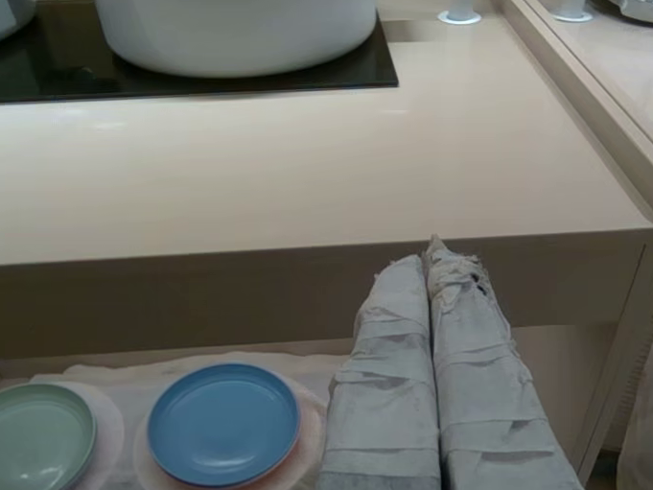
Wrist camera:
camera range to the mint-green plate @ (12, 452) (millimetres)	779
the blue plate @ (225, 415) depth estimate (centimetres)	81.9
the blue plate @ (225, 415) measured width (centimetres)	19.3
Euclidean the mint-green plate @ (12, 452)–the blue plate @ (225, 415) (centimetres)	26.8
